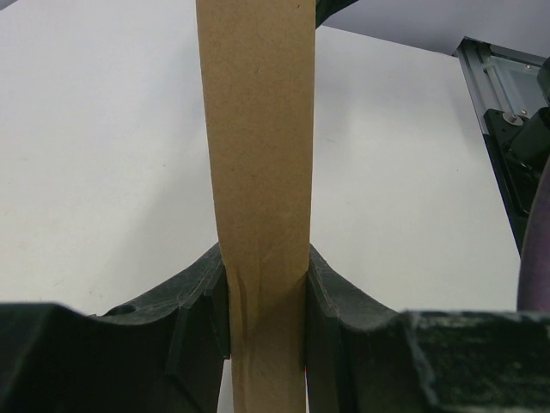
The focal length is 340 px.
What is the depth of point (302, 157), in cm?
9.8
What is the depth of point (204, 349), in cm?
8.8
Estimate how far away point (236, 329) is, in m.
0.116
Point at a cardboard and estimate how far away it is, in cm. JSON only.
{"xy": [256, 43], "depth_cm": 8.7}
